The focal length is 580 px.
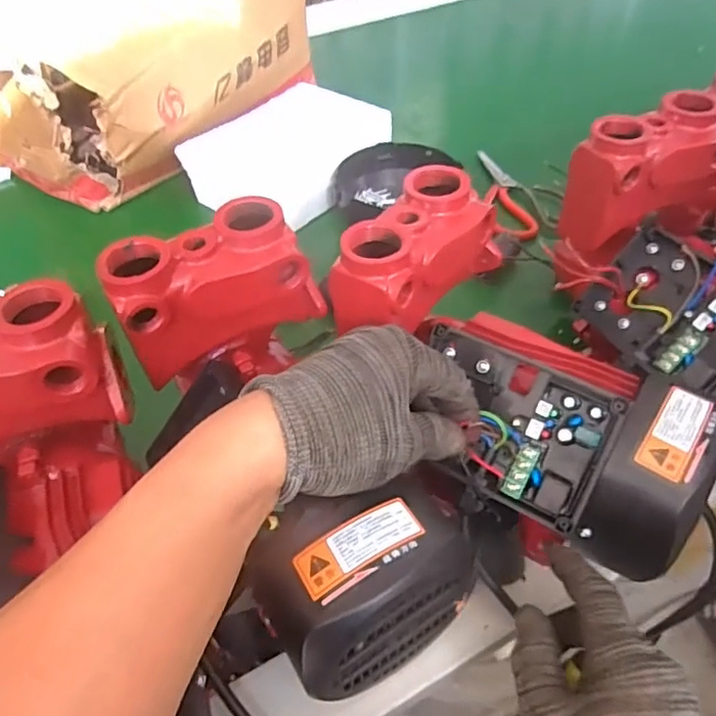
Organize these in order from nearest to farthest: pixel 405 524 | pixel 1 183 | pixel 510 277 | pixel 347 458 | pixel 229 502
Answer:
pixel 229 502 → pixel 347 458 → pixel 405 524 → pixel 510 277 → pixel 1 183

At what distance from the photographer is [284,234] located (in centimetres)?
35.7

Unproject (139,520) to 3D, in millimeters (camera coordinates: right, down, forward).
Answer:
(-87, 64, 232)

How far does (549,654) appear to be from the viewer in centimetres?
31.8

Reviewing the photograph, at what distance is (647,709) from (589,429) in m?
0.138

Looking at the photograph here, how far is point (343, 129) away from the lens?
71.1 centimetres

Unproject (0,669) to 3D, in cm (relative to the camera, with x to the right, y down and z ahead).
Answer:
(-11.9, 10.4, 19.5)

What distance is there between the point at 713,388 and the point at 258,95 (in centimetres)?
64.7

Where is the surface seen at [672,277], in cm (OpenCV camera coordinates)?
(23.5, -6.0, 43.7)

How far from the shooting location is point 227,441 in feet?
0.821

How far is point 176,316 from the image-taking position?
334mm

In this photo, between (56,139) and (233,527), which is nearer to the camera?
(233,527)

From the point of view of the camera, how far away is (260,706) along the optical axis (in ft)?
1.173

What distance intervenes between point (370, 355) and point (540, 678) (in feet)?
0.642

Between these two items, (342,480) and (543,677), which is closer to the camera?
(342,480)

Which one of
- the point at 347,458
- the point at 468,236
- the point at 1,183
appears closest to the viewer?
the point at 347,458

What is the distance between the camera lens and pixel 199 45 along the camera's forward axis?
0.644m

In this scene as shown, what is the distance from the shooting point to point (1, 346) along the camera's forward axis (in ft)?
1.004

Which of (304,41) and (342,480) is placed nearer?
(342,480)

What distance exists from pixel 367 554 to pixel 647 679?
147 millimetres

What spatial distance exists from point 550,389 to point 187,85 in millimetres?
532

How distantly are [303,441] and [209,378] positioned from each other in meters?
0.124

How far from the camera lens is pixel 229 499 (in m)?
0.246
